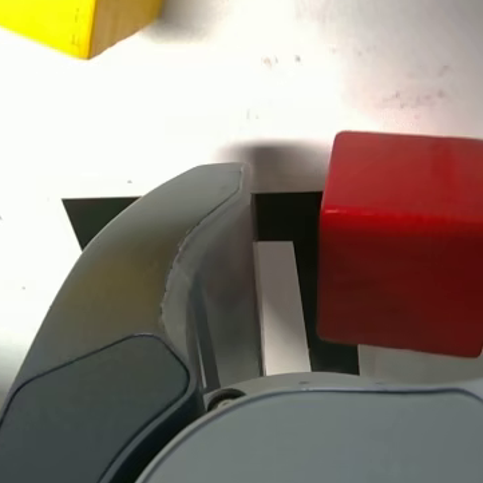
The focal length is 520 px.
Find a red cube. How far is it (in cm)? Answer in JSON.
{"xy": [418, 221], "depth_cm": 10.6}
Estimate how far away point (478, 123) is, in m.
0.135
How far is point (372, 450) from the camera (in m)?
0.054
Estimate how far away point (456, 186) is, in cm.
11.5
